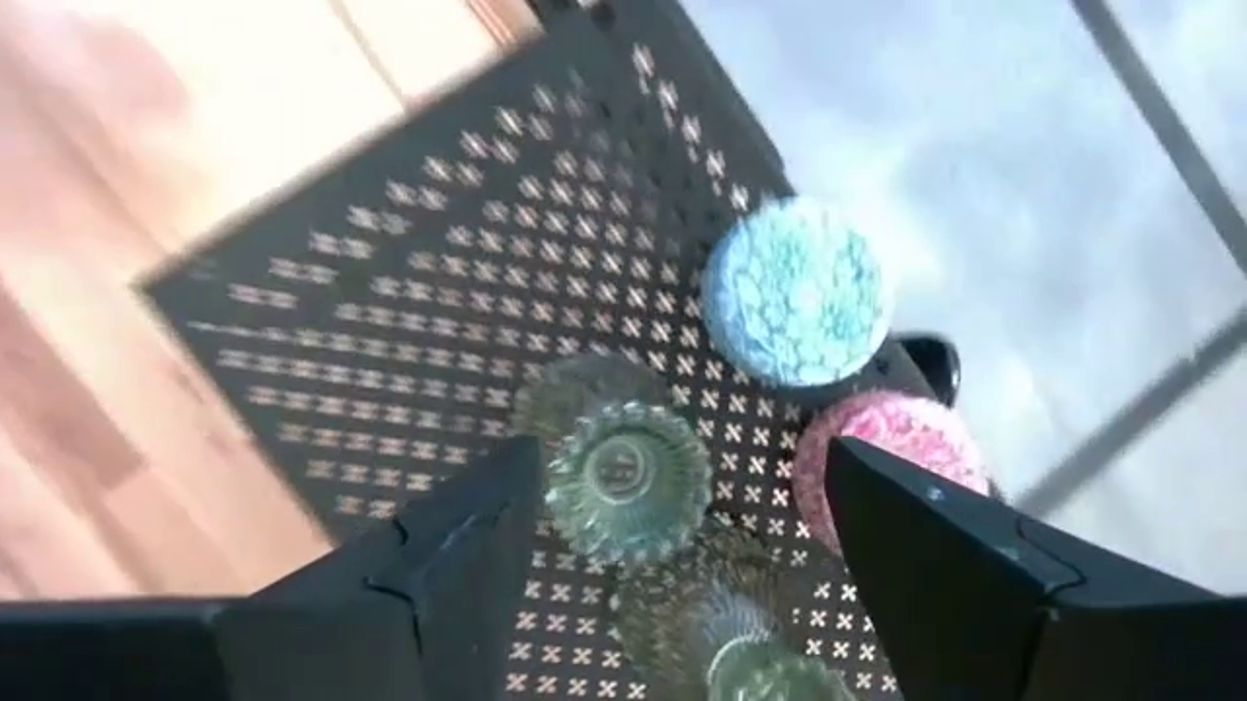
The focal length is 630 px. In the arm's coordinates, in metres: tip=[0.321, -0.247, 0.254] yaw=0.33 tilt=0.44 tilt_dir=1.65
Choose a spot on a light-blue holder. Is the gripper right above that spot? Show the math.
Light-blue holder: pixel (793, 295)
Spot straight below the gripper: (622, 423)
Offset right in the picture ≈ 0.053 m
Offset up in the picture ≈ 0.044 m
Picture right, in the arm's axes = (cos(yaw), sin(yaw)) = (cos(0.33), sin(0.33)) = (0.946, 0.324)
Picture up, in the arm's axes = (-sin(yaw), cos(yaw)) = (-0.324, 0.946)
Move = offset right × picture right + offset up × picture up = 0.053 × (0.946, 0.324) + 0.044 × (-0.324, 0.946) = (0.036, 0.059) m
Goal = tip + move = (0.321, -0.247) + (0.036, 0.059) = (0.357, -0.188) m
Length of the move = √(0.036² + 0.059²) = 0.069 m
Lined up (within 0.02 m)? 0.069 ≥ 0.02, so no
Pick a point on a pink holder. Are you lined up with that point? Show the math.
Pink holder: pixel (901, 423)
Spot straight below the gripper: (622, 423)
Offset right in the picture ≈ 0.089 m
Offset up in the picture ≈ 0.001 m
Picture right, in the arm's axes = (cos(yaw), sin(yaw)) = (cos(0.33), sin(0.33)) = (0.946, 0.324)
Picture up, in the arm's axes = (-sin(yaw), cos(yaw)) = (-0.324, 0.946)
Move = offset right × picture right + offset up × picture up = 0.089 × (0.946, 0.324) + 0.001 × (-0.324, 0.946) = (0.084, 0.030) m
Goal = tip + move = (0.321, -0.247) + (0.084, 0.030) = (0.405, -0.217) m
Length of the move = √(0.084² + 0.030²) = 0.089 m
Lined up (within 0.02 m)? 0.089 ≥ 0.02, so no
